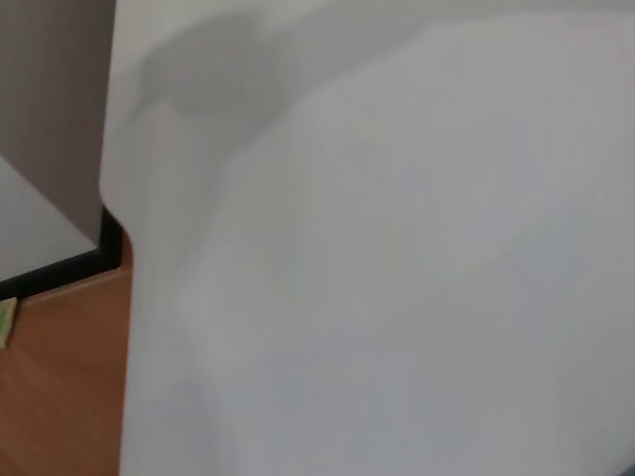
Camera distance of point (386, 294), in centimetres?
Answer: 29.9 cm
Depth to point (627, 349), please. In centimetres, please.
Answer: 25.3 cm
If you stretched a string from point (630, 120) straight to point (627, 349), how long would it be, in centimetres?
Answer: 10.1 cm
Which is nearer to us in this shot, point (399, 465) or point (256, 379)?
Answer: point (399, 465)
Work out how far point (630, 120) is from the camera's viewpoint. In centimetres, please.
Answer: 30.3 cm
